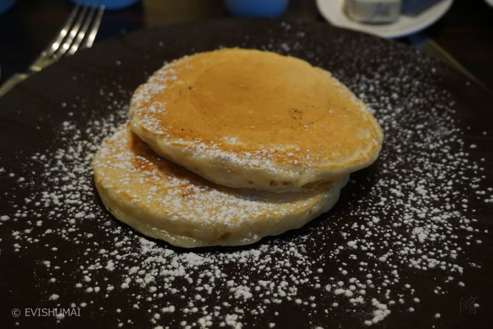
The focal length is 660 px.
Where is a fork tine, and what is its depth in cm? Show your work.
Pixel: (72, 33)
Opposite edges: (58, 58), (88, 4)
Size in pixels = √((88 - 58)² + (58 - 4)²) = 62 px
True size ≈ 4.1 cm
Depth = focal length × true size / size in pixels = 660 × 4.1 / 62 = 43.6 cm
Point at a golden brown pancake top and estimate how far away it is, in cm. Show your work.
Pixel: (255, 108)
Opposite edges: (137, 90), (379, 129)
Size in pixels = √((379 - 137)² + (129 - 90)²) = 245 px
True size ≈ 11.6 cm
Depth = focal length × true size / size in pixels = 660 × 11.6 / 245 = 31.2 cm
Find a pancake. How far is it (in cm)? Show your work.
Pixel: (193, 199)
Opposite edges: (95, 177), (328, 209)
Size in pixels = √((328 - 95)² + (209 - 177)²) = 235 px
True size ≈ 10.4 cm
Depth = focal length × true size / size in pixels = 660 × 10.4 / 235 = 29.2 cm
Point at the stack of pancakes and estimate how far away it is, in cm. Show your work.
Pixel: (233, 149)
Opposite edges: (96, 180), (373, 117)
Size in pixels = √((373 - 96)² + (180 - 117)²) = 284 px
True size ≈ 12.9 cm
Depth = focal length × true size / size in pixels = 660 × 12.9 / 284 = 30.0 cm
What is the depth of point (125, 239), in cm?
29.2
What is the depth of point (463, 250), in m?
0.284
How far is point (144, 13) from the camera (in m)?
0.521
